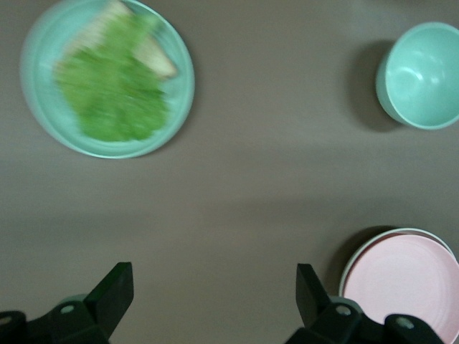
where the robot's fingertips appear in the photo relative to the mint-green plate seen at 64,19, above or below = below
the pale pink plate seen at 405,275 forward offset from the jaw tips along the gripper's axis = 9.9 in
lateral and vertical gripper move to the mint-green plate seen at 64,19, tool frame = left by 7.7 in; up by 9.4 in
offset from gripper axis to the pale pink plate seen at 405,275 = right by 10.9 in; down by 4.5 in
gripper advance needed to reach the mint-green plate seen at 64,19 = 7.8 in
